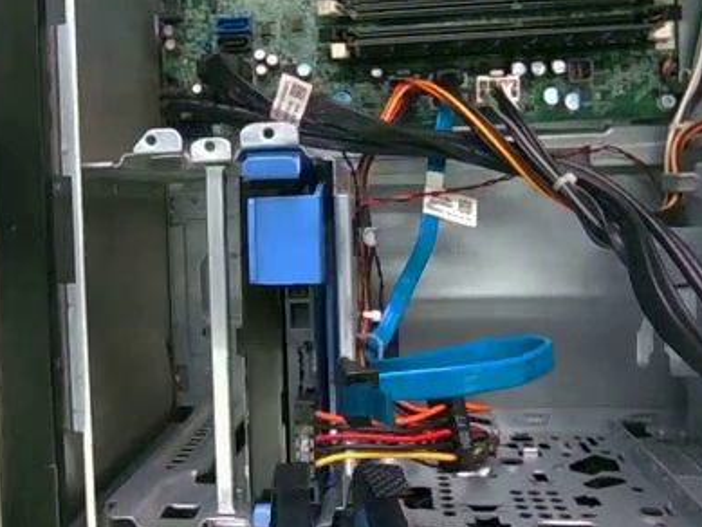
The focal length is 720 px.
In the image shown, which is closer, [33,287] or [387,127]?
[33,287]

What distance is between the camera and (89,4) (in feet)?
0.844

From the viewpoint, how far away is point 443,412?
22.9cm

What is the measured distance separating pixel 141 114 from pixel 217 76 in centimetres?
4.0

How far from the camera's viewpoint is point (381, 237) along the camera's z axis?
14.39 inches

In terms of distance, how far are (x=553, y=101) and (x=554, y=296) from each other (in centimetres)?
9.7

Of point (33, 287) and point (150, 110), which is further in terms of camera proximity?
point (150, 110)

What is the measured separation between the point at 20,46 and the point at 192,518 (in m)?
0.154

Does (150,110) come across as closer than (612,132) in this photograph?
Yes

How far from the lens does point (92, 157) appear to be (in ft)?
0.834

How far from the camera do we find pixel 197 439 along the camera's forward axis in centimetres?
30.0

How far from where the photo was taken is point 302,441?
212mm

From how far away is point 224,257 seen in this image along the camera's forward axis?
21.7cm

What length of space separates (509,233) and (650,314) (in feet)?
0.405

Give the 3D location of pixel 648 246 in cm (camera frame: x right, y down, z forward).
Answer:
(10.5, -0.6, 26.3)

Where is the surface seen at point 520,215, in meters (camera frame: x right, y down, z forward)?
(0.084, -0.024, 0.365)

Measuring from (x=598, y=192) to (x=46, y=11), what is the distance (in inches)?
8.32

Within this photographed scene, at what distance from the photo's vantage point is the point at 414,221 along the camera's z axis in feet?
1.197

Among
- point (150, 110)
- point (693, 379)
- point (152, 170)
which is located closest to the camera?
point (152, 170)

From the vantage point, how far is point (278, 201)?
0.692ft

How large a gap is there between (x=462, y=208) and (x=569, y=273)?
0.089m

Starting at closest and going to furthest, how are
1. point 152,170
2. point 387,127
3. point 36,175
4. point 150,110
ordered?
point 36,175
point 152,170
point 387,127
point 150,110

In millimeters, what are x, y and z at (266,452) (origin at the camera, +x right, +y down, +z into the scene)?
(-26, 58, 223)
